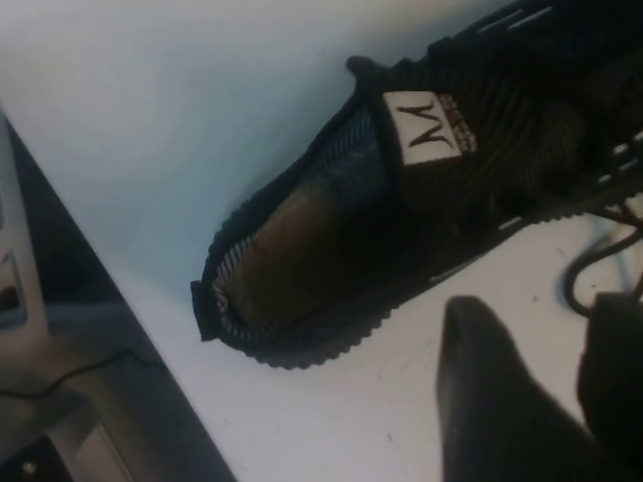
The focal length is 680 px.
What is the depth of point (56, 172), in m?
0.37
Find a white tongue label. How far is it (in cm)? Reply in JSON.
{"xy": [427, 139], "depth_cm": 25.3}
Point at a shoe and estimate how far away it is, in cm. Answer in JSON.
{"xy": [513, 129], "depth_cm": 26.0}
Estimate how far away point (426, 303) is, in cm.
31.6
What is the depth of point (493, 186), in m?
0.26
